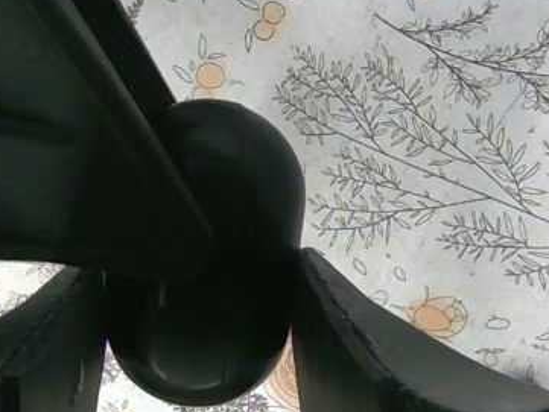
The camera is separated from pixel (142, 101) by 13.3 centimeters.
Pixel (418, 15) has a depth from the camera of 25.6 centimeters.
Seen from the camera, of pixel (390, 134) and pixel (151, 105) the further one is pixel (390, 134).
Between pixel (390, 134) and pixel (452, 166), the distance is 2.6 centimeters.
